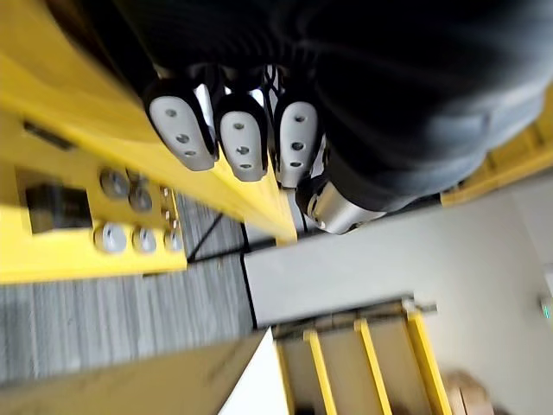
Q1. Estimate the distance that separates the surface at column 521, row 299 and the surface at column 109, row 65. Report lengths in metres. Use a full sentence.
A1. The surface at column 521, row 299 and the surface at column 109, row 65 are 2.47 m apart.

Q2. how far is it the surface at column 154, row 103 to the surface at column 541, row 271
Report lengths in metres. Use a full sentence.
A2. Going straight from the surface at column 154, row 103 to the surface at column 541, row 271 covers 2.55 m.

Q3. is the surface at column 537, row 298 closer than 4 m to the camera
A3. yes

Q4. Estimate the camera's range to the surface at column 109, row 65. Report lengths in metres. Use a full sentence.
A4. The distance between the lens and the surface at column 109, row 65 is 0.11 m.

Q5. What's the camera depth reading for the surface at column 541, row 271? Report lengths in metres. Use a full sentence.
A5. The picture puts the surface at column 541, row 271 at a depth of 1.80 m.

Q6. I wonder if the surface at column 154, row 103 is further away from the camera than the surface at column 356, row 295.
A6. no

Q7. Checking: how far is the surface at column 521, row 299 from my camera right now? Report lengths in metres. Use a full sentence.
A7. The surface at column 521, row 299 appears at a camera distance of 1.78 m.

